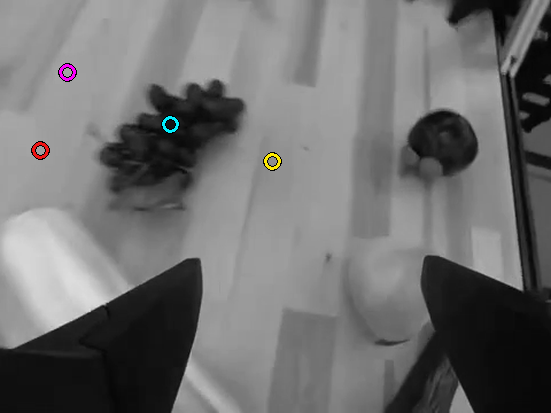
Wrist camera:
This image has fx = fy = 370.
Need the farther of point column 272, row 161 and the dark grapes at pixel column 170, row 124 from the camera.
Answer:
point column 272, row 161
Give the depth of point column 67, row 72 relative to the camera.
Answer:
13.2 inches
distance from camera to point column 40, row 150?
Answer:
12.0 inches
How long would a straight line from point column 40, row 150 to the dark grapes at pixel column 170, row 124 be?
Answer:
4.4 inches
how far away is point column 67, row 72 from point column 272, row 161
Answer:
8.0 inches
